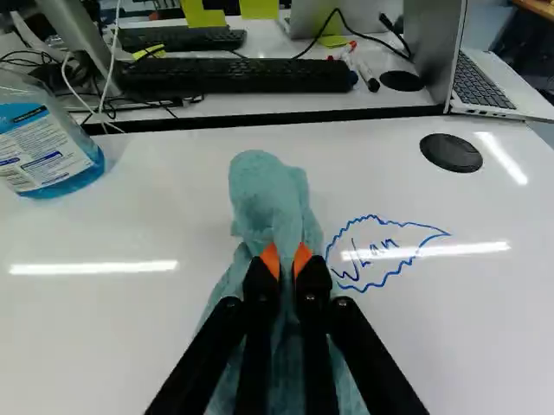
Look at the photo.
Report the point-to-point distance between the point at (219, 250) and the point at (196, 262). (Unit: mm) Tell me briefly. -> Around 26 mm, point to point.
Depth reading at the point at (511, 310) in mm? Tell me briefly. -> Looks like 189 mm.
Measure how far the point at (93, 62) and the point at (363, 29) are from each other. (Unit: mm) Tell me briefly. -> Close to 646 mm.
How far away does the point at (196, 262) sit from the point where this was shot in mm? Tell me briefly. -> Somewhere near 219 mm.
